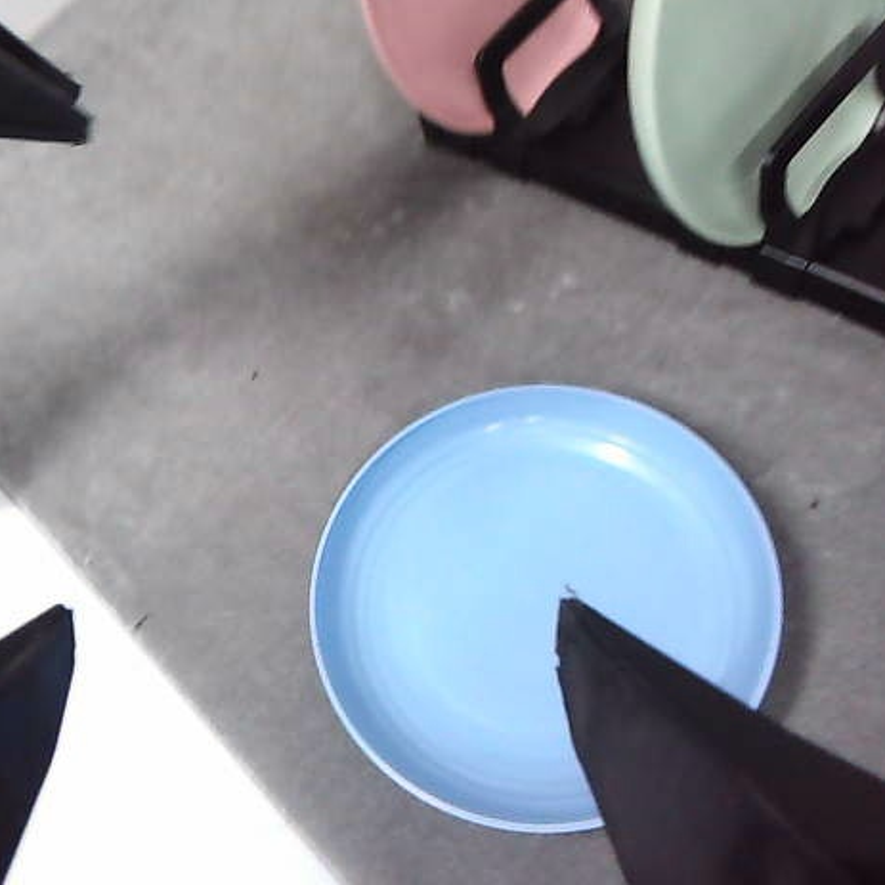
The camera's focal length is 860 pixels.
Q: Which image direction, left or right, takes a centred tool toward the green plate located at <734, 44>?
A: right
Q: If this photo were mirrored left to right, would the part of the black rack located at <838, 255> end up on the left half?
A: yes
